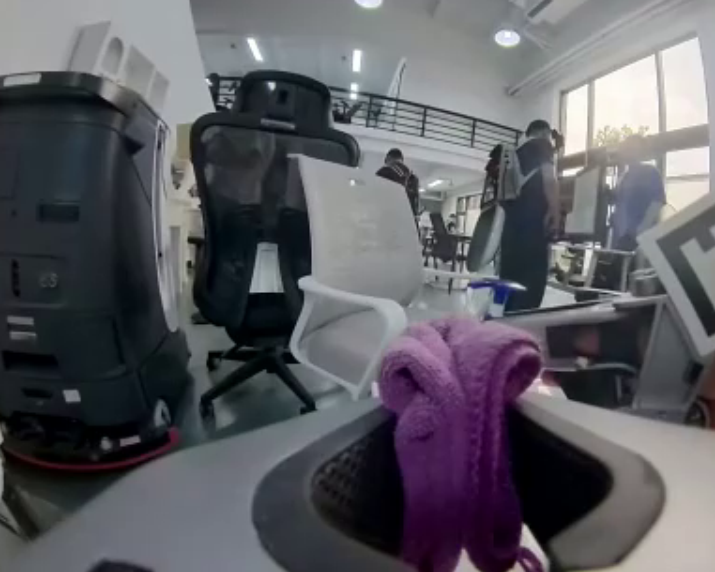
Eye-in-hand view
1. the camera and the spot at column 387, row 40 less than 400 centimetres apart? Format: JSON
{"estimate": false}
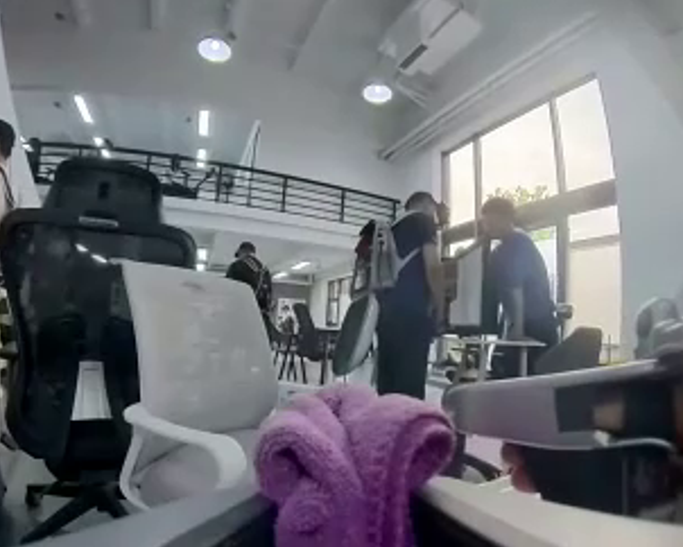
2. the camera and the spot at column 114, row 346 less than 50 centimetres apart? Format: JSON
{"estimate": false}
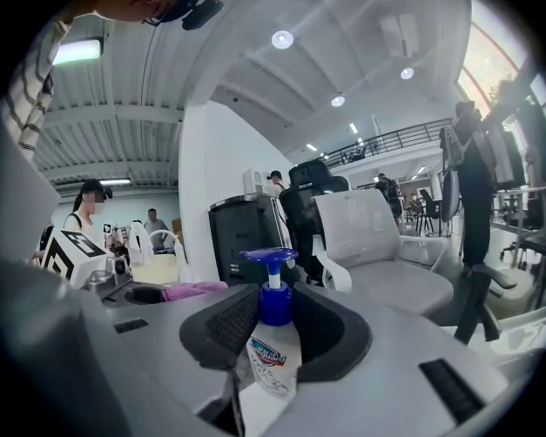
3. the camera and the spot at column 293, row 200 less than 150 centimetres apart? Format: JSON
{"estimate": true}
